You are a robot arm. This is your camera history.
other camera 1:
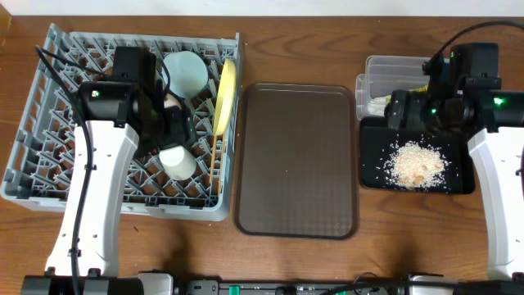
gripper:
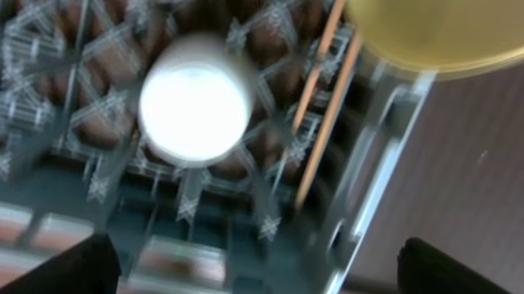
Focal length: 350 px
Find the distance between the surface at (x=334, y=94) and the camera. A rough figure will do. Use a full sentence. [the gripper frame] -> The surface at (x=334, y=94) sits 11 inches from the camera.
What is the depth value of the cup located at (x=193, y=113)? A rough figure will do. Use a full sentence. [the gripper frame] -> Looking through the camera, the cup located at (x=193, y=113) is about 7 inches away.
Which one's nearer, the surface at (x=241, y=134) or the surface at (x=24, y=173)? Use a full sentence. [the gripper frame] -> Between the surface at (x=241, y=134) and the surface at (x=24, y=173), the one that comes first in depth is the surface at (x=241, y=134).
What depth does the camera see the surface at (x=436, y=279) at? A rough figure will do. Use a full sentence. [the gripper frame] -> Judging by eye, the surface at (x=436, y=279) is 3 inches from the camera.
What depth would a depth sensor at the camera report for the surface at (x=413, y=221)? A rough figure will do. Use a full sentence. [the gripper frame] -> In camera coordinates, the surface at (x=413, y=221) has a depth of 13 inches.
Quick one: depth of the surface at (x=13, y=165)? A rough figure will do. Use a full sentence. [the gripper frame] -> Measured from the camera, the surface at (x=13, y=165) is 11 inches away.
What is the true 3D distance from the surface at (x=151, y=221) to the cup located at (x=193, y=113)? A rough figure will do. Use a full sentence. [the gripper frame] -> A string stretched from the surface at (x=151, y=221) to the cup located at (x=193, y=113) would measure 5 inches.
